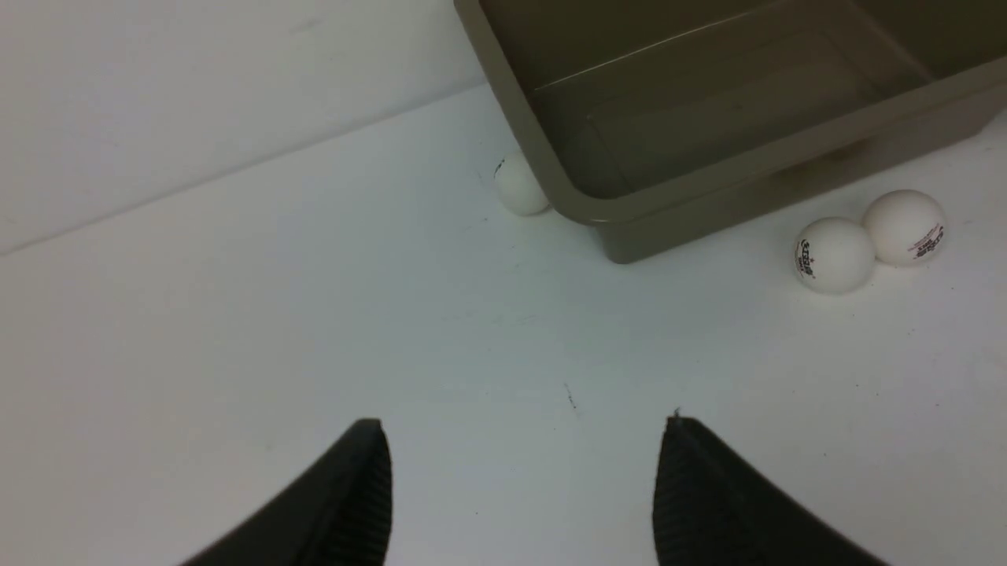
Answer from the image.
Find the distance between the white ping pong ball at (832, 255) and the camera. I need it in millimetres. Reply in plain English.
About 367 millimetres from the camera.

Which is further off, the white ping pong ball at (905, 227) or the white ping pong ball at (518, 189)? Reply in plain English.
The white ping pong ball at (518, 189), it's more distant.

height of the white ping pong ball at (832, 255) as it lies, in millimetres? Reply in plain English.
It's 39 millimetres tall.

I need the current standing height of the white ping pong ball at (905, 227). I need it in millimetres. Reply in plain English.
It's 39 millimetres tall.

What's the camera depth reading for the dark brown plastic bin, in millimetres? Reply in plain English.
I'd say 478 millimetres.

